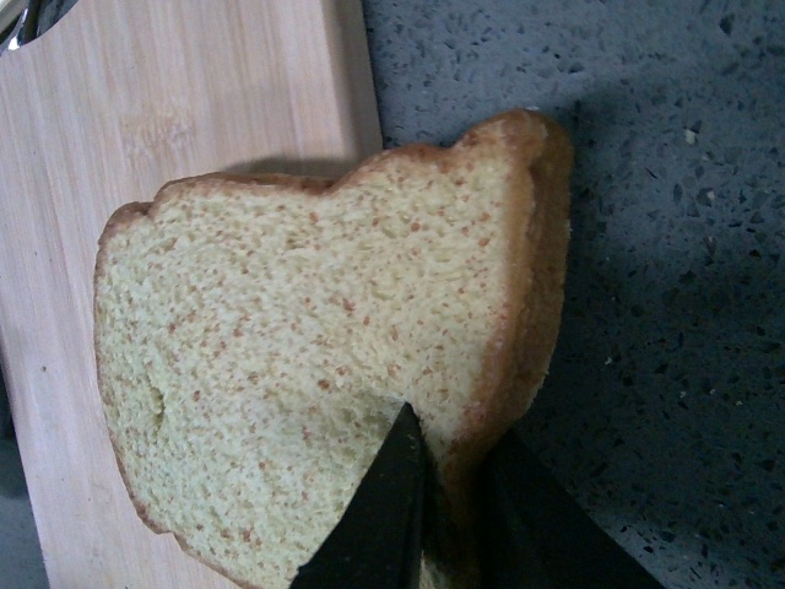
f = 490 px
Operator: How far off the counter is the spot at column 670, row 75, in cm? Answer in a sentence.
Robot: Relative to the counter, the height of the spot at column 670, row 75 is 0.0 cm.
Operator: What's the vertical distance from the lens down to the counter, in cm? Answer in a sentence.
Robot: The camera is 11.1 cm above the counter.
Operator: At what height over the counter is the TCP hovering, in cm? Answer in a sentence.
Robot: The tool tip's height over the counter is 2.5 cm.
